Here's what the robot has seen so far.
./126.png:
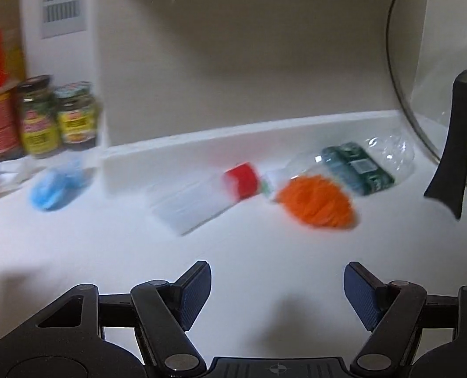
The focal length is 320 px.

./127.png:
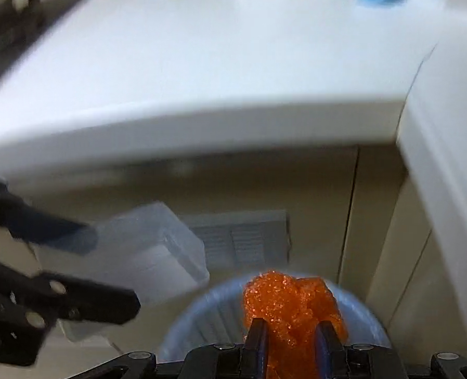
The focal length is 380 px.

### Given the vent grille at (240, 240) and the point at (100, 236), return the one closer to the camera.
the point at (100, 236)

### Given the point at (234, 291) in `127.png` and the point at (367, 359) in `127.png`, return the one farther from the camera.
the point at (234, 291) in `127.png`

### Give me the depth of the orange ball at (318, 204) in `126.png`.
30.6 cm

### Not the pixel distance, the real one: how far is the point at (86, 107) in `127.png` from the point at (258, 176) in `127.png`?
15.0 cm

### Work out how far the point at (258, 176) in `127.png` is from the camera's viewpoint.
32.5 cm

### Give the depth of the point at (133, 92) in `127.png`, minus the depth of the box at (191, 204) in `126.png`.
-7.1 cm

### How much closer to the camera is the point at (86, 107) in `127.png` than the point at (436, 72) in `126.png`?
12.0 cm

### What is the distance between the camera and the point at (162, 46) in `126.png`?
31.3 cm

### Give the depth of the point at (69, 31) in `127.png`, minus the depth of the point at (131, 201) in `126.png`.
7.2 cm

